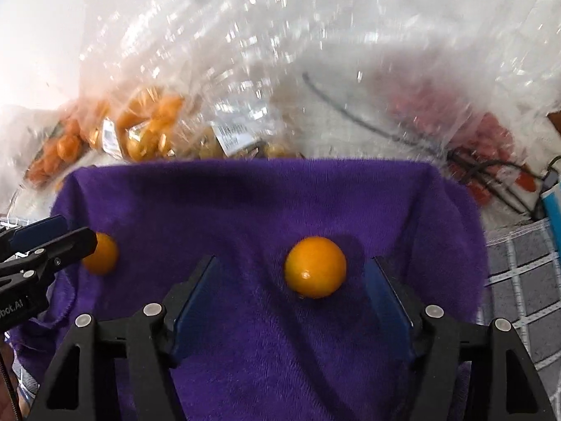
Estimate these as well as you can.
the purple towel at (282, 371) ↔ the small orange at (314, 266) distance (cm) = 6.6
required jaw opening for the small orange at (314, 266) (cm) = 3.4
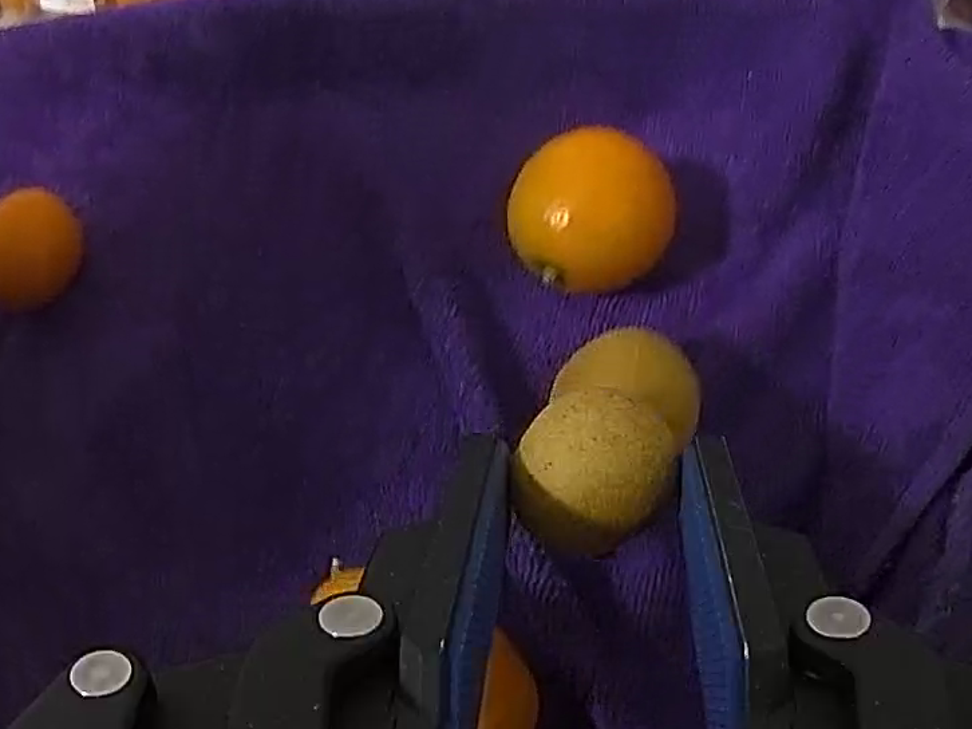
the towel at (284, 328) ↔ the oval orange fruit at (589, 213) distance (cm) = 7.7
required jaw opening for the oval orange fruit at (589, 213) (cm) = 3.3
